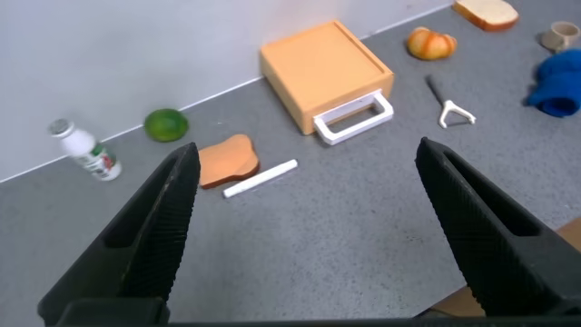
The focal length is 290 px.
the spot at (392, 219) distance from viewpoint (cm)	48.4
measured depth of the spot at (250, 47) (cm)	62.1
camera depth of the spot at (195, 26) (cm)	53.9
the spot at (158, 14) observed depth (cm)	49.6
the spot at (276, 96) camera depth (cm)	65.3
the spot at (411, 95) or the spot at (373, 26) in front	spot at (411, 95)
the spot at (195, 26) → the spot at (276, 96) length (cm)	21.3
